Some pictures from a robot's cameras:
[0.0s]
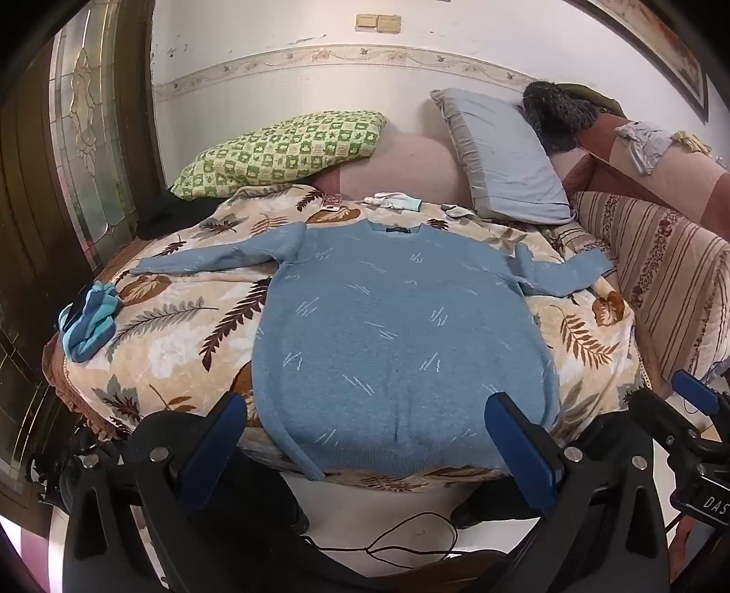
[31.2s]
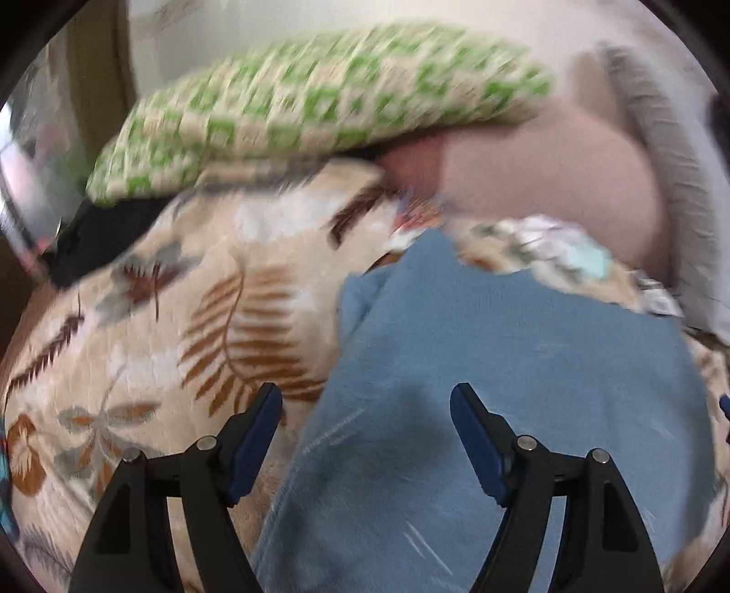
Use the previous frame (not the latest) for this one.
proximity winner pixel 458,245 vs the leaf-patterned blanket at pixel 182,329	The leaf-patterned blanket at pixel 182,329
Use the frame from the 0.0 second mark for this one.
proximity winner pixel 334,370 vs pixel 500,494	Pixel 334,370
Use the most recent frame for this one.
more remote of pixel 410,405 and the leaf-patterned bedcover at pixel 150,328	The leaf-patterned bedcover at pixel 150,328
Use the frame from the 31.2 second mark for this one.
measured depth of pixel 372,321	20 centimeters
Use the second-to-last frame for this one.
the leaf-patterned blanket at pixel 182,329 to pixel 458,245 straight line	63 centimeters
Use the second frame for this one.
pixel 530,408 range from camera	18 centimeters
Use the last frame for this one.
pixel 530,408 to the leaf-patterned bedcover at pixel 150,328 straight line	34 centimeters
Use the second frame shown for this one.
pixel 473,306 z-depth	23 centimeters
